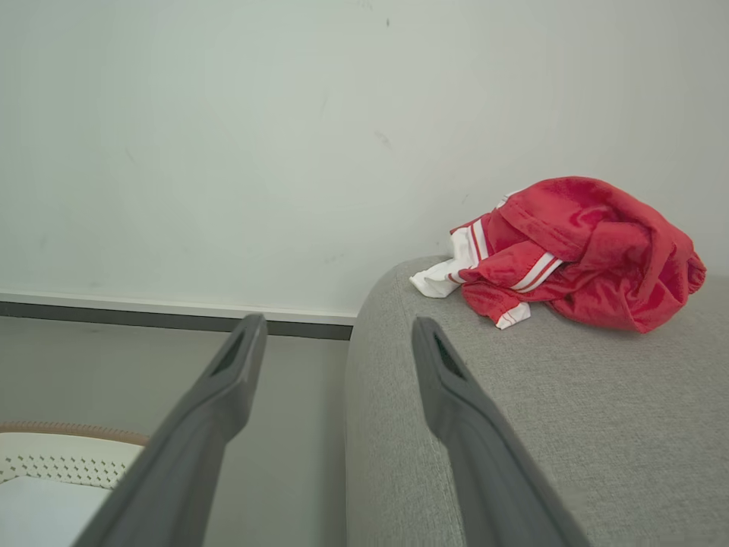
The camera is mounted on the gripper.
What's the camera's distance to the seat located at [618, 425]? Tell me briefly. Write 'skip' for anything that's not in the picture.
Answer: From where the picture was taken, the seat located at [618, 425] is about 9.6 inches away.
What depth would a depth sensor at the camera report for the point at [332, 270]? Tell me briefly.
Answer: Along the camera's viewing axis, the point at [332, 270] is 29.9 inches out.
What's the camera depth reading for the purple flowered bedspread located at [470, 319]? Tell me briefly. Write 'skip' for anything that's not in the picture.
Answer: skip
